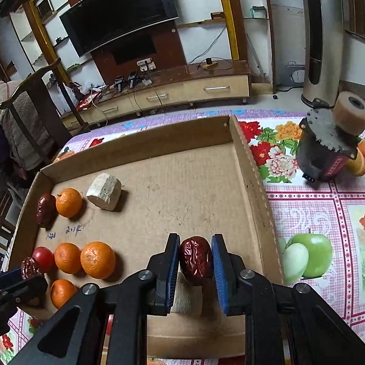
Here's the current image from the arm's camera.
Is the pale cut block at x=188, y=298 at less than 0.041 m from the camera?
No
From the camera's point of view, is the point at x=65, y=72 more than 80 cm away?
Yes
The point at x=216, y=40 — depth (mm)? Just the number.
1469
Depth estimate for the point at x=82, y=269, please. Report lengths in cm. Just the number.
15.8
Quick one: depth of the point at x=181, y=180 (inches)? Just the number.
7.6
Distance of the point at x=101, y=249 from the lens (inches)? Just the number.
5.5
